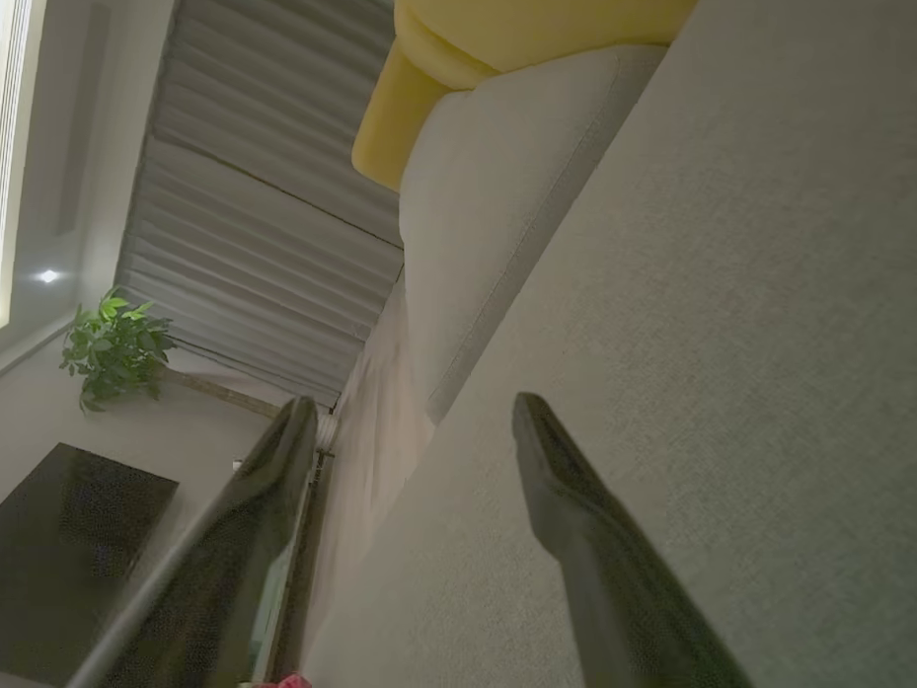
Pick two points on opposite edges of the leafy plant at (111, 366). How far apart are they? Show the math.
Real span ≈ 74.8 cm
Opposite edges: (98, 411), (130, 308)
Span in pixels = sqrt((130 - 98)^2 + (411 - 308)^2) = 108 px
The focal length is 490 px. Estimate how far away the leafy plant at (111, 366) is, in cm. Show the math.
Depth = focal length * real span / span in pixels = 490 * 74.8 / 108 = 339.4 cm
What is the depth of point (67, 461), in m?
2.73
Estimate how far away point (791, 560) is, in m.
0.14
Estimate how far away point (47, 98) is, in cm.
280.5
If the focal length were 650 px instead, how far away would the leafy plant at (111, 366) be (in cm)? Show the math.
Depth = focal length * real span / span in pixels = 650 * 74.8 / 108 = 450.2 cm
